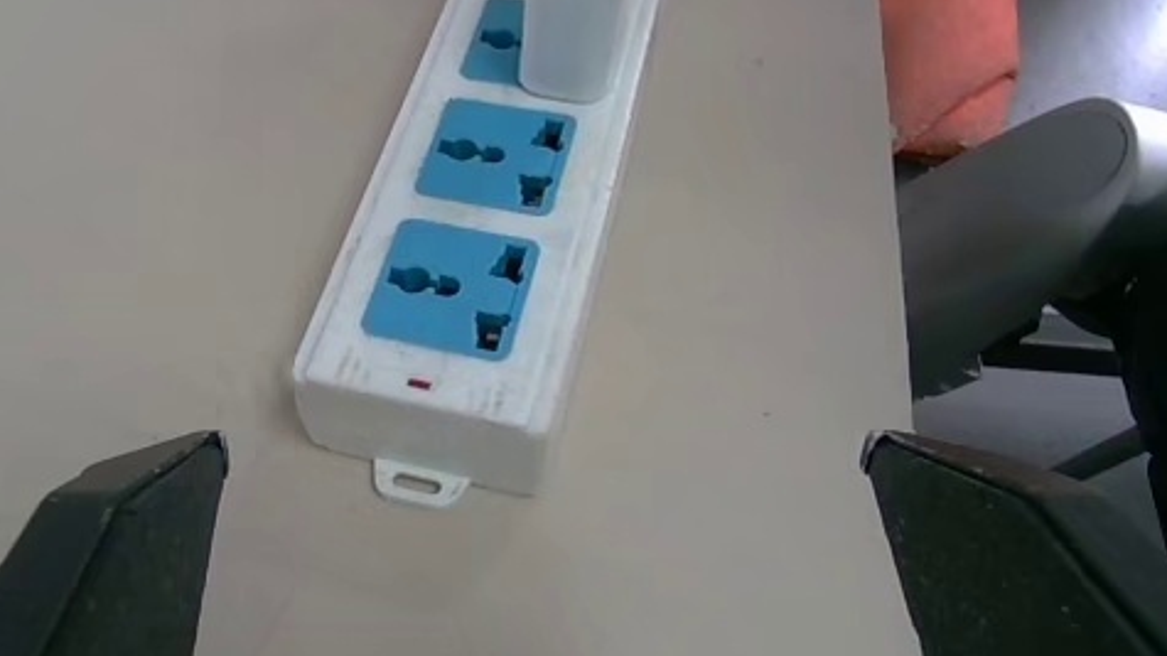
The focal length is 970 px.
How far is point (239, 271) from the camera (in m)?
0.27
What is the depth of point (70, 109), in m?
0.30
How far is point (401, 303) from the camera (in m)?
0.22
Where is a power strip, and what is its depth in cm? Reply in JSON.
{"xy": [443, 340], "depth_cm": 21.6}
